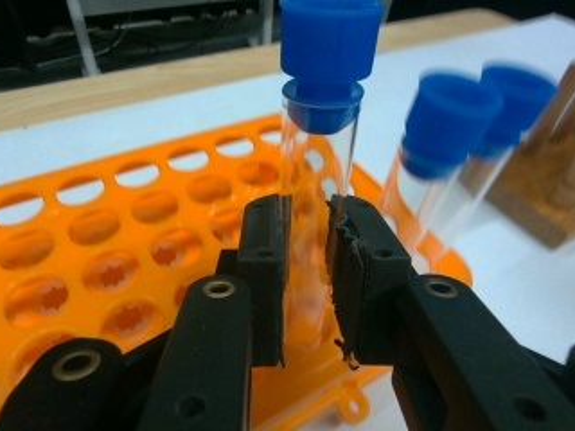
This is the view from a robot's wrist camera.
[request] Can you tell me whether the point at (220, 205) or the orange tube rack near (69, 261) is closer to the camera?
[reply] The orange tube rack near (69, 261)
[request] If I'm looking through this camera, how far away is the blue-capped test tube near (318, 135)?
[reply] Roughly 6.4 cm
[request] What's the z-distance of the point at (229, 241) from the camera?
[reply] Roughly 14.1 cm
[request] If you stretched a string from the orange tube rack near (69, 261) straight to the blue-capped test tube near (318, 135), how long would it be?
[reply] Roughly 10.3 cm
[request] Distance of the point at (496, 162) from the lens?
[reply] Roughly 10.1 cm
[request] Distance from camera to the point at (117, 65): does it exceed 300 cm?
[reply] No
